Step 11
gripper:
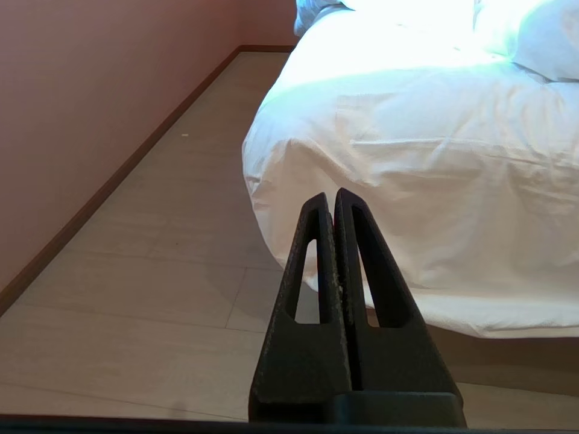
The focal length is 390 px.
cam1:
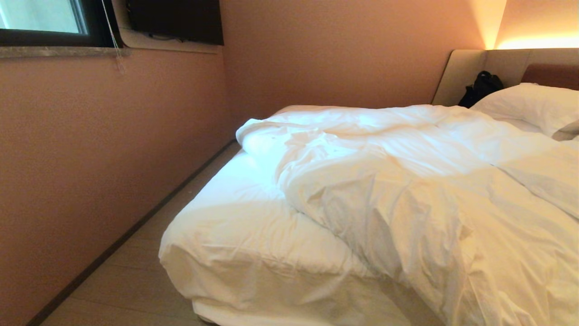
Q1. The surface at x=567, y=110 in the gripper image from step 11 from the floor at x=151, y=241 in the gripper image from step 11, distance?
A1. 964 mm

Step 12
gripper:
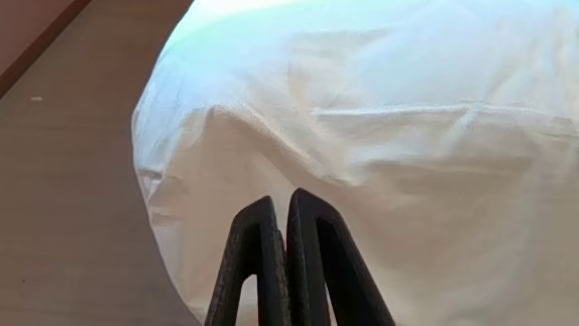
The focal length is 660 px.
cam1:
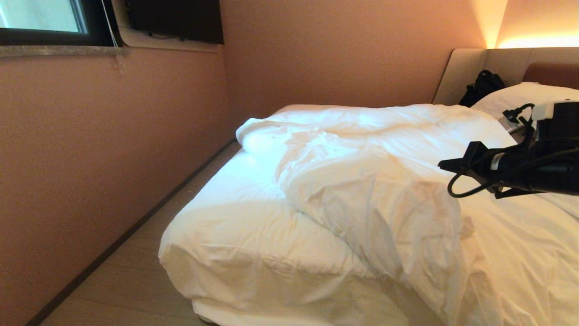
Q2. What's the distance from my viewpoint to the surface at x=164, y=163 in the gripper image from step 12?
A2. 486 mm

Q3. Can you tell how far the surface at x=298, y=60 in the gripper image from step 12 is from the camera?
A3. 500 mm

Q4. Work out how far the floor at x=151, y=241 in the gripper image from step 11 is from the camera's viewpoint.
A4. 1083 mm

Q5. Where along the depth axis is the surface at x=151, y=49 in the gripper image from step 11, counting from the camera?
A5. 1455 mm

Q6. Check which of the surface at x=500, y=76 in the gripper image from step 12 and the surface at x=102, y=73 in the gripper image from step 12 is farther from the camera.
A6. The surface at x=102, y=73 in the gripper image from step 12

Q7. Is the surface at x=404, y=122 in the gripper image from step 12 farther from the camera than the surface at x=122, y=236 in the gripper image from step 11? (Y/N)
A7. N

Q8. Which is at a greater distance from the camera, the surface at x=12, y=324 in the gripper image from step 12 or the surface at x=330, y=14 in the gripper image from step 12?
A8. The surface at x=12, y=324 in the gripper image from step 12

